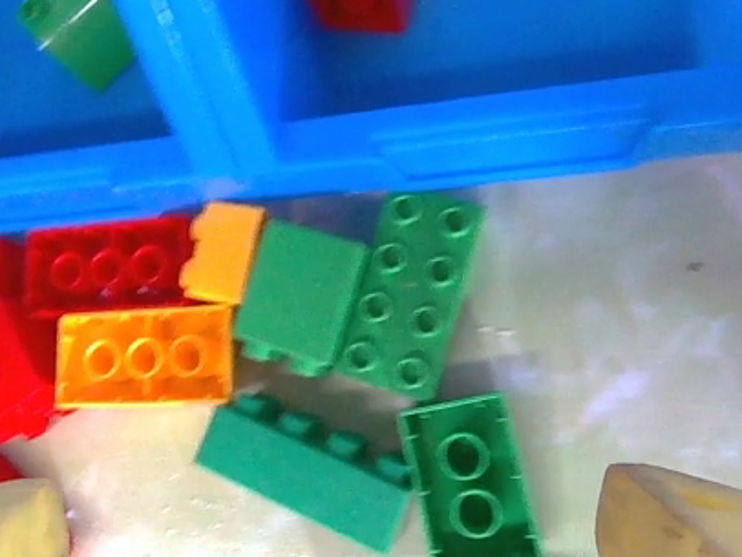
A puck slides from the orange brick at (156,355) horizontally toward the left border of the image. Will it go over the image's central vertical line?
no
A gripper sweeps horizontally across the image from the left edge to the right edge. Which does it pass first, the green brick at (282,455) or the orange brick at (156,355)?
the orange brick
